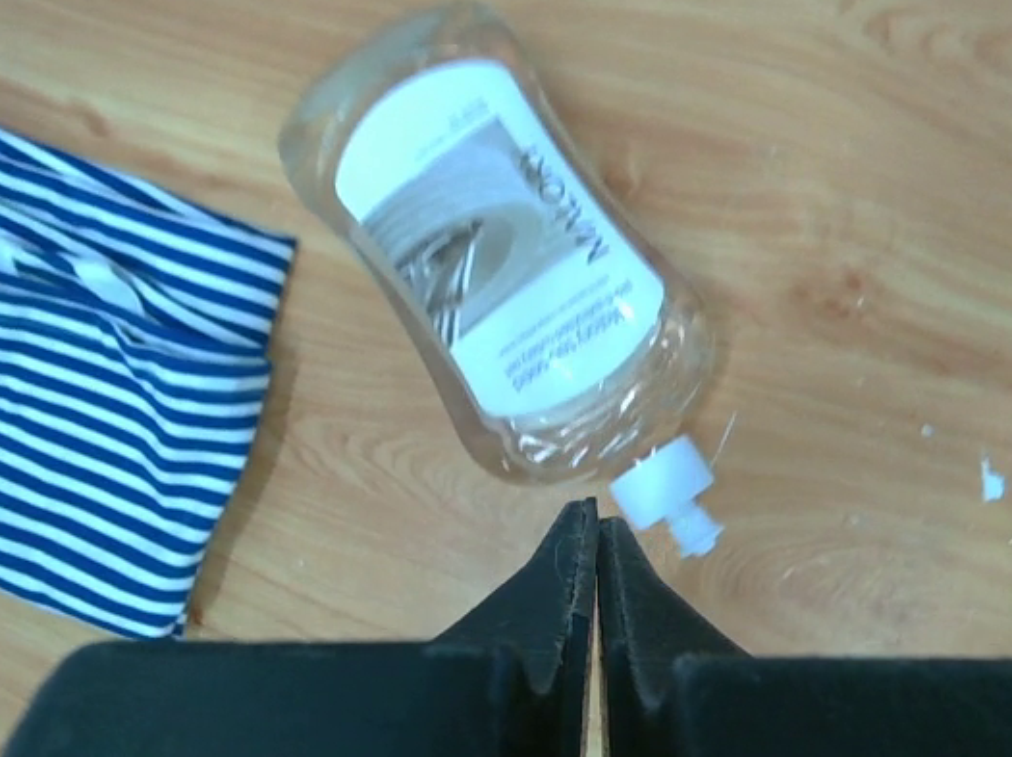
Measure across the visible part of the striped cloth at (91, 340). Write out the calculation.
Physical size ≈ 16.5 cm
Opposite edges: (3, 589), (147, 184)
Size in pixels = √((147 − 3)² + (589 − 184)²) = 430 px
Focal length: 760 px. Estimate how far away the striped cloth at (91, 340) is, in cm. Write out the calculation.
Distance = focal length × physical size / size in pixels = 760 × 16.5 / 430 = 29.2 cm
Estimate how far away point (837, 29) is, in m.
0.27
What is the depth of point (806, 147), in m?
0.27
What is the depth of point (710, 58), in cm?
27.6
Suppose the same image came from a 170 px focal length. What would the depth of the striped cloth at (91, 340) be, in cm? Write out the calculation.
Distance = focal length × physical size / size in pixels = 170 × 16.5 / 430 = 6.5 cm
